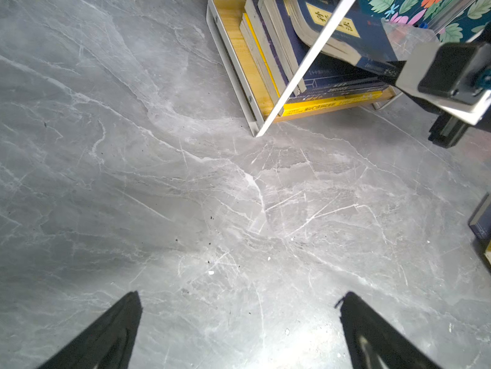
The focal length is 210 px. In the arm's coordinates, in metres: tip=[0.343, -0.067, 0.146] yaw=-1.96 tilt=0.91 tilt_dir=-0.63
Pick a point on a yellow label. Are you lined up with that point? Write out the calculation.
Yellow label: pixel (320, 16)
Going straight down, the gripper lands at: (202, 293)
Error right in the picture ≈ 0.100 m
Error up in the picture ≈ 0.268 m
Picture right, in the arm's axes = (cos(yaw), sin(yaw)) = (cos(-1.96), sin(-1.96)) = (-0.379, -0.925)
Picture up, in the arm's axes = (-sin(yaw), cos(yaw)) = (0.925, -0.379)
Move = error right × picture right + error up × picture up = 0.100 × (-0.379, -0.925) + 0.268 × (0.925, -0.379) = (0.210, -0.194) m
Goal = tip + move = (0.343, -0.067) + (0.210, -0.194) = (0.553, -0.261) m
Distance to move = √(0.210² + (-0.194)²) = 0.286 m
Lined up (within 0.02 m)? 0.286 ≥ 0.02, so no
